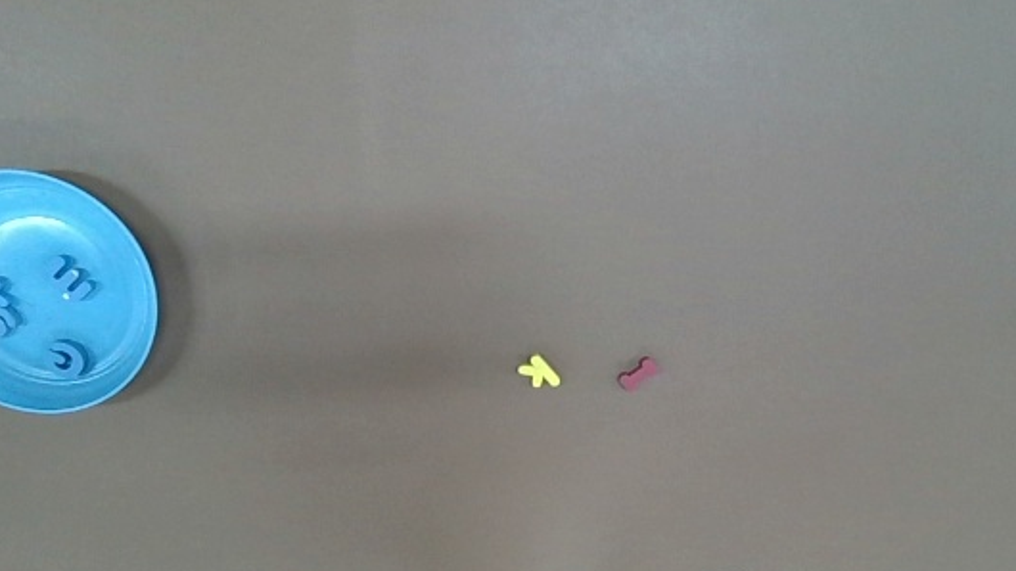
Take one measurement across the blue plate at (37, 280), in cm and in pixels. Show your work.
True span ≈ 19.3 cm
Edges: (38, 175), (38, 411)
Span in the image = 411 − 175 = 236 px
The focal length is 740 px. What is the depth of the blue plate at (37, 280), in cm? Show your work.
Depth = focal length × true span / span in the image = 740 × 19.3 / 236 = 60.5 cm
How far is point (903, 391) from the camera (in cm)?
65.1
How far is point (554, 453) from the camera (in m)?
0.658
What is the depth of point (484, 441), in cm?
65.3
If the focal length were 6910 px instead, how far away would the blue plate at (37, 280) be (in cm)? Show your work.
Depth = focal length × true span / span in the image = 6910 × 19.3 / 236 = 565.1 cm
